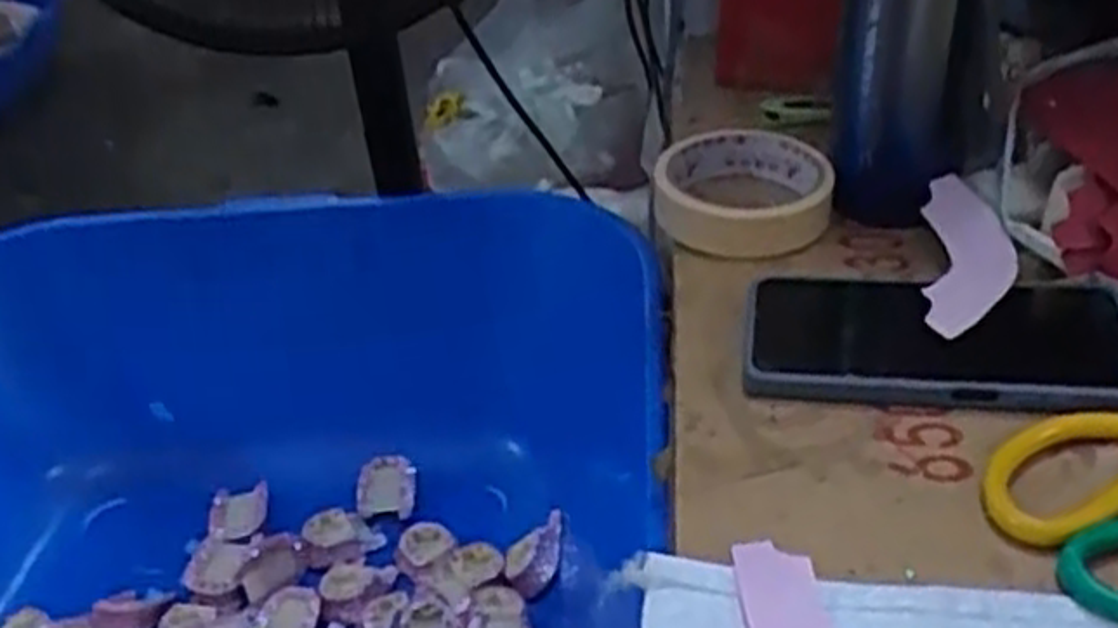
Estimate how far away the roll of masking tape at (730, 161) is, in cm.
64.1
